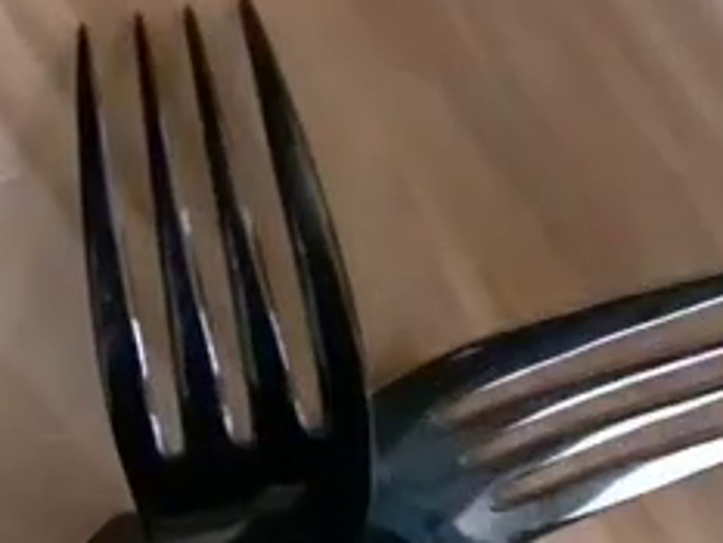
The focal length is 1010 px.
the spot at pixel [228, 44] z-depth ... 0.101 m
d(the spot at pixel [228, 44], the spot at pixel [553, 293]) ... 0.043 m
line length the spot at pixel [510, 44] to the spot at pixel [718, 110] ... 0.023 m
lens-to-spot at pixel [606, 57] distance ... 0.110 m
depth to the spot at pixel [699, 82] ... 0.113 m
